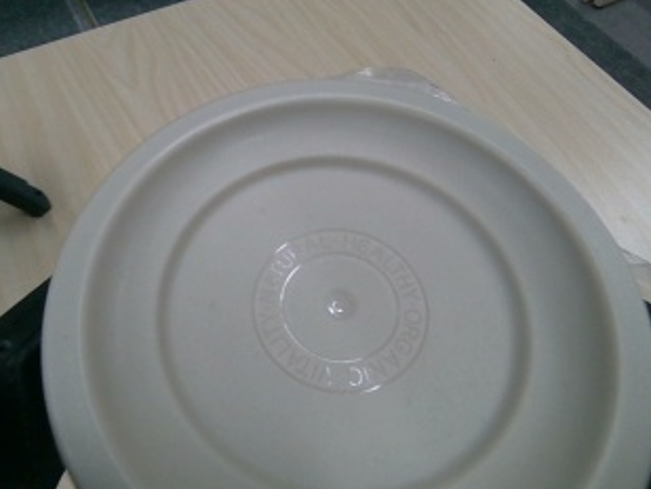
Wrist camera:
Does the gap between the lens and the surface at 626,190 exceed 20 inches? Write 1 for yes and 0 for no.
0
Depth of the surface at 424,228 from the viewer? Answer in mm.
about 79 millimetres
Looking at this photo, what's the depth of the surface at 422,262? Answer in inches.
about 3.1 inches
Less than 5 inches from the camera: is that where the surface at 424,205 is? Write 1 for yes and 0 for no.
1
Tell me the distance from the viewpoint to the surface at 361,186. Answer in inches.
about 3.2 inches
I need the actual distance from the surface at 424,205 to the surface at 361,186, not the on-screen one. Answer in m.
about 0.011 metres
